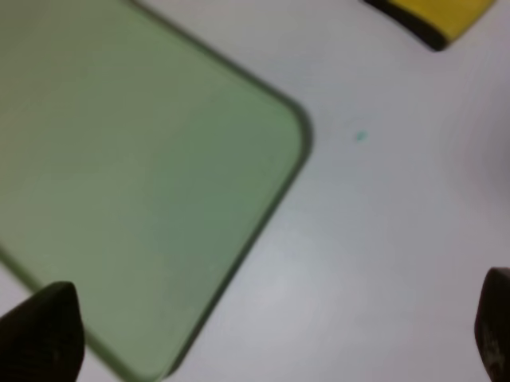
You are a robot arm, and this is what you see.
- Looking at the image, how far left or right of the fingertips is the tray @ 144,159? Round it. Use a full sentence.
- Measured sideways from the fingers, the position of the tray @ 144,159 is 10 cm to the left.
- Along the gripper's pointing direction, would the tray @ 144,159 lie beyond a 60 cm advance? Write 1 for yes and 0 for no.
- 0
